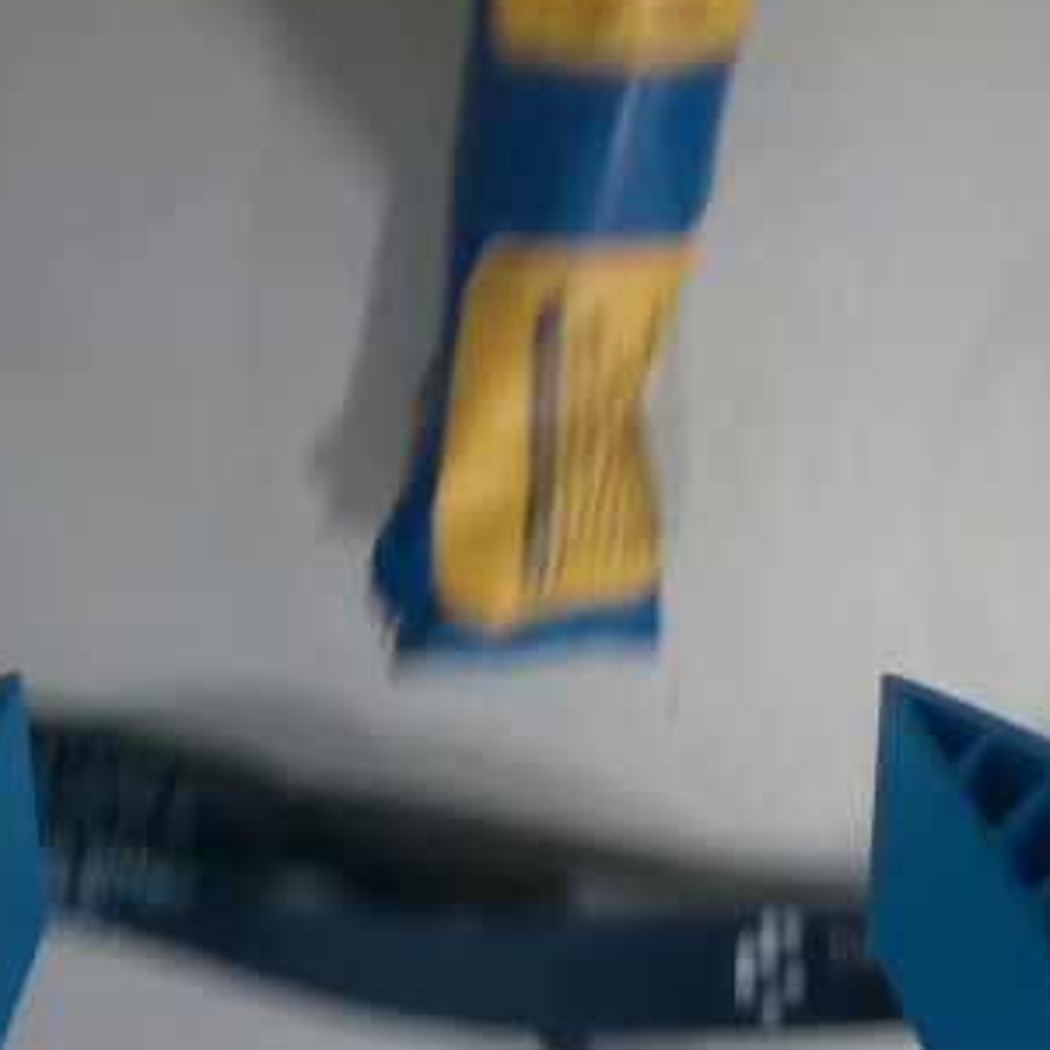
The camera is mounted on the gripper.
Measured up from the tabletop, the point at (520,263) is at 1.3 inches.
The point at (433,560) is 1.1 inches above the tabletop.
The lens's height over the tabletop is 11.4 inches.
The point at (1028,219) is 0.0 inches above the tabletop.
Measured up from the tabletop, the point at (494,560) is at 1.2 inches.
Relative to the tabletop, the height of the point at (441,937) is 0.7 inches.
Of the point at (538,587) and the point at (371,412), the point at (371,412) is lower.
